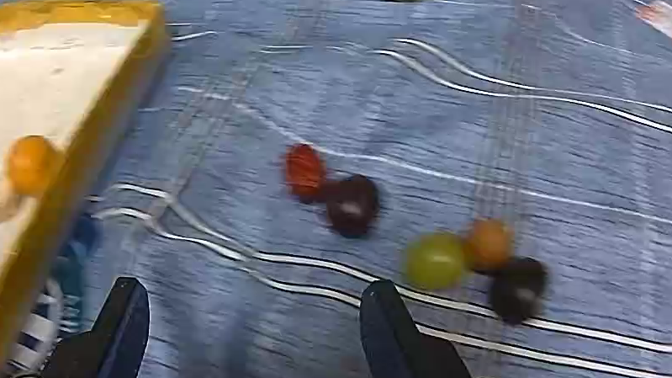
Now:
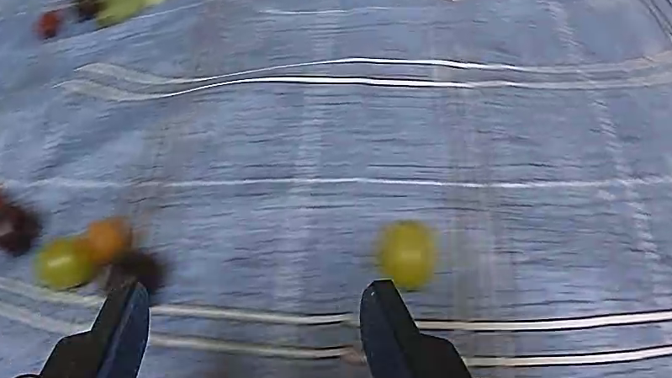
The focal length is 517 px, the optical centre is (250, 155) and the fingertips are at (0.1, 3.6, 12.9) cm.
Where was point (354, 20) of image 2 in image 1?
[647, 66]
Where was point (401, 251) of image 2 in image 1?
out of view
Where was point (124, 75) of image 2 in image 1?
[447, 61]
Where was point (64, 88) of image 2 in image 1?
[381, 58]
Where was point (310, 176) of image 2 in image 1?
[648, 213]
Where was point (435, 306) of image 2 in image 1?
out of view
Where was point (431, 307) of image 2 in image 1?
out of view
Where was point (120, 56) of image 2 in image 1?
[439, 39]
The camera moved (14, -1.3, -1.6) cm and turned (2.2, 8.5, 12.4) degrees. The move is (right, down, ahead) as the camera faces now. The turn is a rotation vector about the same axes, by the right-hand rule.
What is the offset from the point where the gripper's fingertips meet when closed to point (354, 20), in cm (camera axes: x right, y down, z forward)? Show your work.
Same point in image 1: (647, 66)
Lens distortion: too large to triangulate
Depth ≈ 32.4 cm
Right of the camera ≈ 6.8 cm
Down from the camera ≈ -8.8 cm
From the fingertips = (right, down, depth) − fingertips = (6.8, -8.8, 32.4) − (0.1, 3.6, 12.9) = (6.7, -12.4, 19.5) cm
Between the fingers? no
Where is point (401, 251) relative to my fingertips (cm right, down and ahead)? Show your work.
Same point in image 1: out of view, so can't triangulate
Depth ≈ 18.3 cm
Right of the camera ≈ 5.6 cm
Down from the camera ≈ 3.5 cm
From the fingertips = (right, down, depth) − fingertips = (5.6, 3.5, 18.3) − (0.1, 3.6, 12.9) = (5.5, -0.1, 5.4) cm
Between the fingers? no
